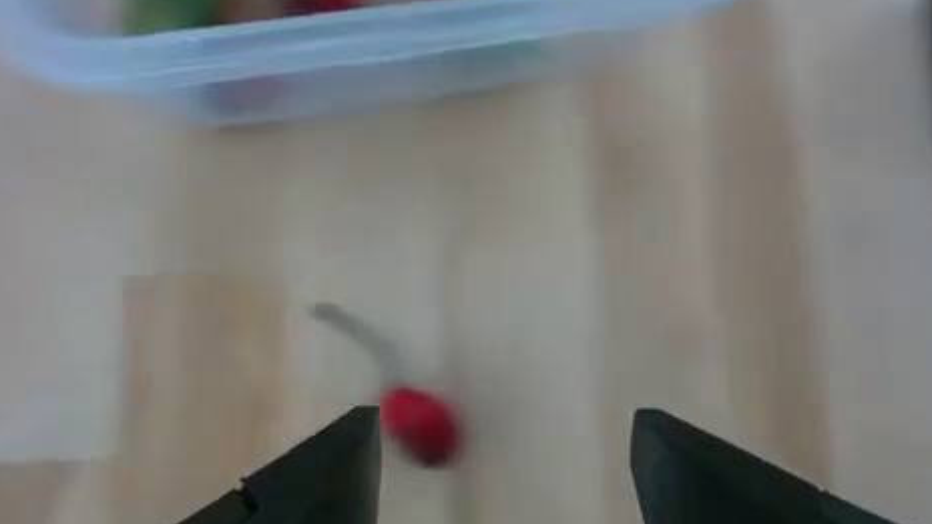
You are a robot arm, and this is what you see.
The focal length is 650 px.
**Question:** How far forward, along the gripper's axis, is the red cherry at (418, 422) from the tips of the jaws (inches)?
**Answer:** Approx. 2.1 inches.

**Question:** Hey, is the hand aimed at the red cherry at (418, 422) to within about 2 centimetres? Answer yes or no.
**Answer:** No

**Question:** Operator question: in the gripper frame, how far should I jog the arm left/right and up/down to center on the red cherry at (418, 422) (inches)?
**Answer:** Left by 0.7 inches, down by 1.0 inches.

